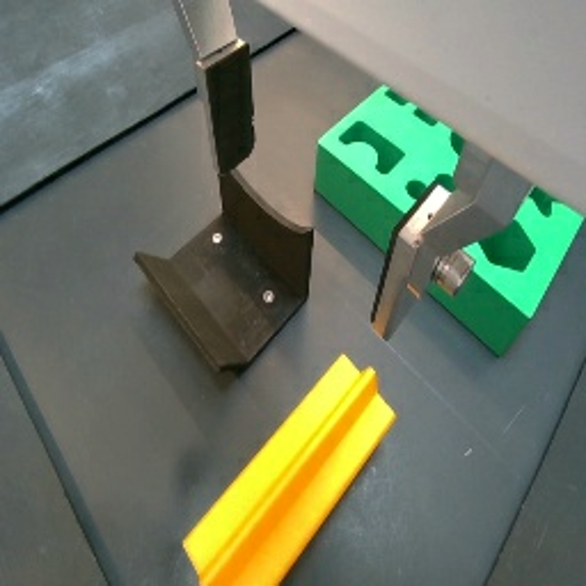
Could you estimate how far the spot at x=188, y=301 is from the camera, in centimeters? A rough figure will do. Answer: Looks like 32 cm.
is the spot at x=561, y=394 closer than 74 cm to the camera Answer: Yep.
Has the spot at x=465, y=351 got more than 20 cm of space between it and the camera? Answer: Yep.
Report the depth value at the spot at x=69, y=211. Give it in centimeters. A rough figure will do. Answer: Approximately 39 cm.
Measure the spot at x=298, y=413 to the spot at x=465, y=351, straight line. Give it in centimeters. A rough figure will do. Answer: They're about 17 cm apart.
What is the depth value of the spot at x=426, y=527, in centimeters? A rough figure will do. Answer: That's 26 cm.
